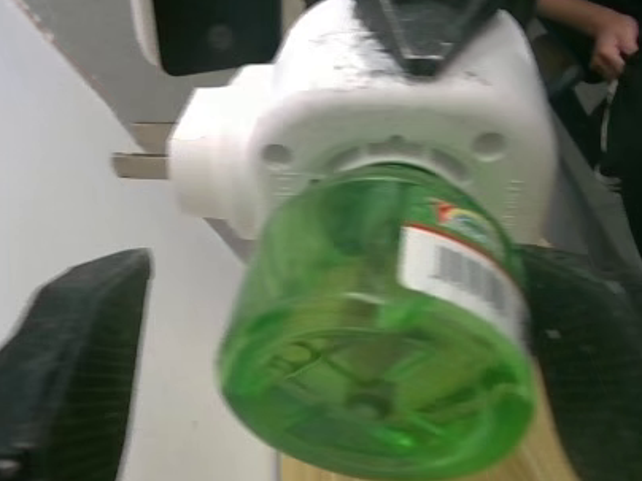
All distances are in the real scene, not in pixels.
Euclidean the spot at x=622, y=78–the spot at x=509, y=342 ... 98.6 cm
foreground pick, the spot at x=501, y=42 vs the spot at x=100, y=264 ... the spot at x=100, y=264
viewer distance to the spot at x=528, y=81 ... 10.8 cm
camera distance difference the spot at x=622, y=78 vs the spot at x=561, y=335 ... 85.8 cm
d(the spot at x=561, y=335, the spot at x=100, y=264) ... 6.2 cm
